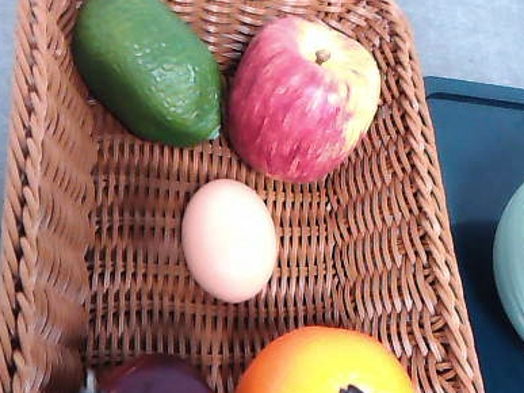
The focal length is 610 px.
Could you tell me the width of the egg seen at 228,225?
4.4 cm
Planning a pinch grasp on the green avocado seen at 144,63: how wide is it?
5.5 cm
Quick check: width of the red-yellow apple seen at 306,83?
6.6 cm
